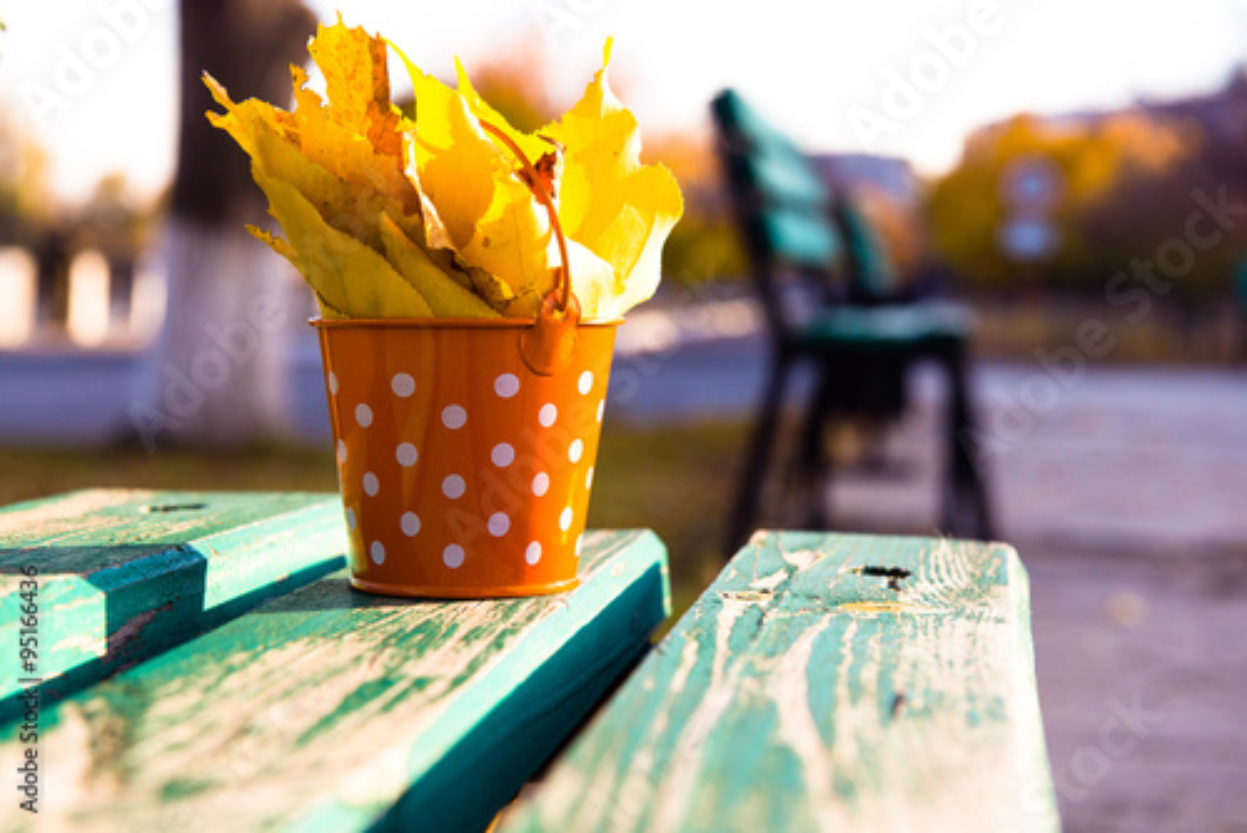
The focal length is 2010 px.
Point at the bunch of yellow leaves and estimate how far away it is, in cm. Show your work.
Position in the image: (450, 193)
Edge pixels: (210, 118), (664, 238)
Size in pixels = sqrt((664 - 210)**2 + (238 - 118)**2) = 470 px
Physical size ~ 16.0 cm
Distance from the camera = focal length * physical size / size in pixels = 2010 * 16.0 / 470 = 68.4 cm
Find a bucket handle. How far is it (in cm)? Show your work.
Position in the image: (559, 300)
Edge pixels: (505, 133), (559, 370)
Size in pixels = sqrt((559 - 505)**2 + (370 - 133)**2) = 243 px
Physical size ~ 8.3 cm
Distance from the camera = focal length * physical size / size in pixels = 2010 * 8.3 / 243 = 68.7 cm
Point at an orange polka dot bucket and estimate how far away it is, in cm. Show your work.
Position in the image: (465, 450)
Edge pixels: (450, 597), (480, 320)
Size in pixels = sqrt((480 - 450)**2 + (597 - 320)**2) = 279 px
Physical size ~ 9.6 cm
Distance from the camera = focal length * physical size / size in pixels = 2010 * 9.6 / 279 = 69.2 cm
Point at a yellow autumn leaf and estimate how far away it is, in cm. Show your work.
Position in the image: (614, 195)
Edge pixels: (607, 43), (634, 305)
Size in pixels = sqrt((634 - 607)**2 + (305 - 43)**2) = 263 px
Physical size ~ 9.4 cm
Distance from the camera = focal length * physical size / size in pixels = 2010 * 9.4 / 263 = 71.8 cm
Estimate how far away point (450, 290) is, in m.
0.680
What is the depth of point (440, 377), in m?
0.685
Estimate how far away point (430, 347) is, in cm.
68.4
